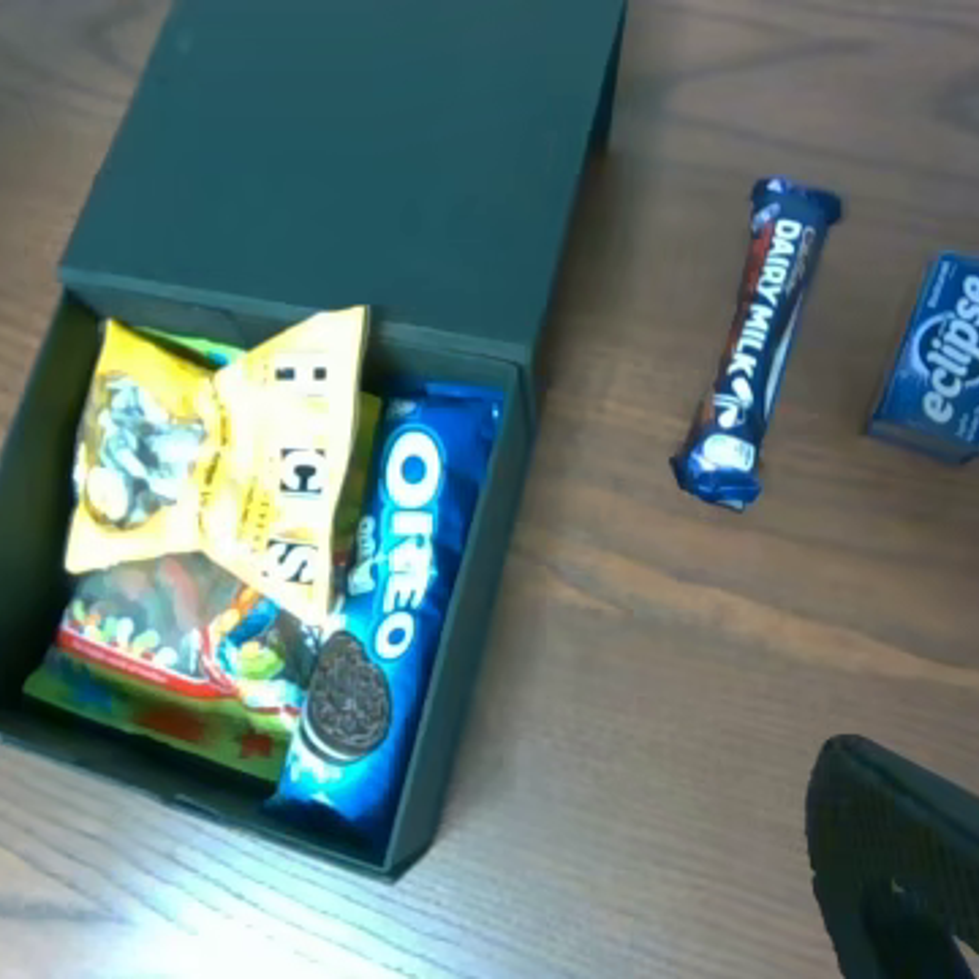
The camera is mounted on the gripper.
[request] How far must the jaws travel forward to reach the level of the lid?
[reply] ~0.311 m.
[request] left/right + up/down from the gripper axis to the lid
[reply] Left by 0.005 m, then up by 0.052 m.
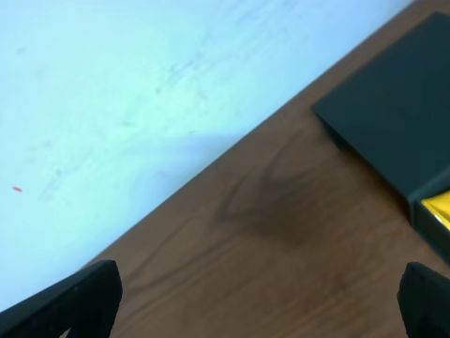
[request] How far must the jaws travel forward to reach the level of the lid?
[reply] ~0.247 m.
